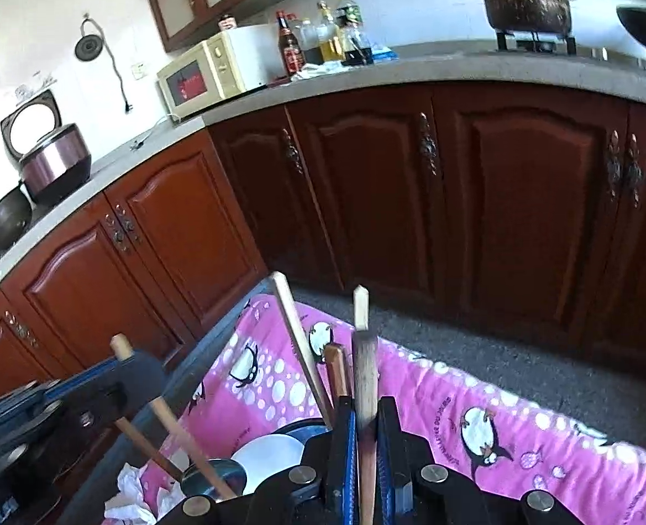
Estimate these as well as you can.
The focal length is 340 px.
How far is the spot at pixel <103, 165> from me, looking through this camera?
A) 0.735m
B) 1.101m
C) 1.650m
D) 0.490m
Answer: B
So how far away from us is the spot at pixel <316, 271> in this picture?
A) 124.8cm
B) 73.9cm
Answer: A
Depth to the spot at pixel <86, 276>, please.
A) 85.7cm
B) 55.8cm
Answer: A
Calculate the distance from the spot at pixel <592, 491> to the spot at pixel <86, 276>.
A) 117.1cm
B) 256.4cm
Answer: A
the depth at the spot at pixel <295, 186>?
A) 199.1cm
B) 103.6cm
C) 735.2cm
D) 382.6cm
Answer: B
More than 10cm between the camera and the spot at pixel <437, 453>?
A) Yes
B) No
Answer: A
